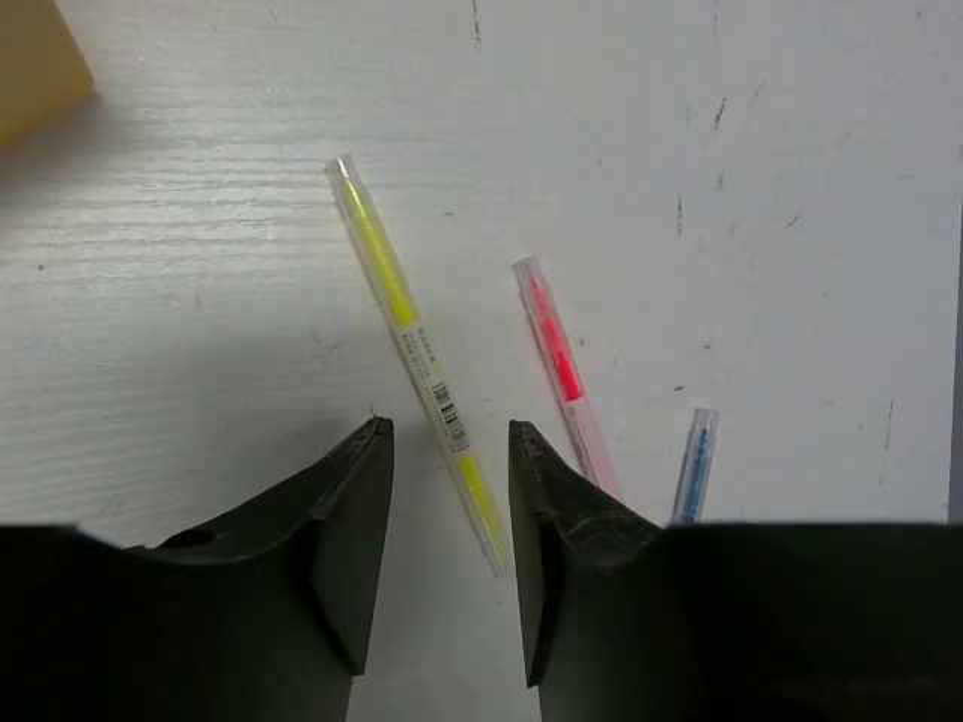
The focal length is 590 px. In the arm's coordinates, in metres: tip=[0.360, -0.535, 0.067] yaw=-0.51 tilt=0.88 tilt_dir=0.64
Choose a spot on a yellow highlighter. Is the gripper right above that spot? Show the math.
Yellow highlighter: at (366, 229)
Spot straight below the gripper: (389, 405)
Offset right in the picture ≈ -0.009 m
Offset up in the picture ≈ 0.055 m
Picture right, in the arm's axes = (cos(yaw), sin(yaw)) = (cos(-0.51), sin(-0.51)) = (0.873, -0.488)
Picture up, in the arm's axes = (-sin(yaw), cos(yaw)) = (0.488, 0.873)
Move = offset right · picture right + offset up · picture up = -0.009 · (0.873, -0.488) + 0.055 · (0.488, 0.873) = (0.019, 0.052) m
New position = tip + move = (0.360, -0.535) + (0.019, 0.052) = (0.379, -0.483) m
Distance to move = √(0.019² + 0.052²) = 0.055 m
Lined up (within 0.02 m)? 0.055 ≥ 0.02, so no
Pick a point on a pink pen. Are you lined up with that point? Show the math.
Pink pen: at (546, 324)
Spot straight below the gripper: (389, 405)
Offset right in the picture ≈ 0.055 m
Offset up in the picture ≈ 0.025 m
Picture right, in the arm's axes = (cos(yaw), sin(yaw)) = (cos(-0.51), sin(-0.51)) = (0.873, -0.488)
Picture up, in the arm's axes = (-sin(yaw), cos(yaw)) = (0.488, 0.873)
Move = offset right · picture right + offset up · picture up = 0.055 · (0.873, -0.488) + 0.025 · (0.488, 0.873) = (0.060, -0.005) m
New position = tip + move = (0.360, -0.535) + (0.060, -0.005) = (0.420, -0.540) m
Distance to move = √(0.060² + (-0.005)²) = 0.060 m
Lined up (within 0.02 m)? 0.060 ≥ 0.02, so no
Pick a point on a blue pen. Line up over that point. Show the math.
Blue pen: at (697, 465)
Spot straight below the gripper: (389, 405)
Offset right in the picture ≈ 0.131 m
Offset up in the picture ≈ -0.035 m
Picture right, in the arm's axes = (cos(yaw), sin(yaw)) = (cos(-0.51), sin(-0.51)) = (0.873, -0.488)
Picture up, in the arm's axes = (-sin(yaw), cos(yaw)) = (0.488, 0.873)
Move = offset right · picture right + offset up · picture up = 0.131 · (0.873, -0.488) + (-0.035) · (0.488, 0.873) = (0.097, -0.094) m
New position = tip + move = (0.360, -0.535) + (0.097, -0.094) = (0.457, -0.629) m
Distance to move = √(0.097² + (-0.094)²) = 0.135 m
Lined up before the move (within 0.02 m)? 0.135 ≥ 0.02, so no
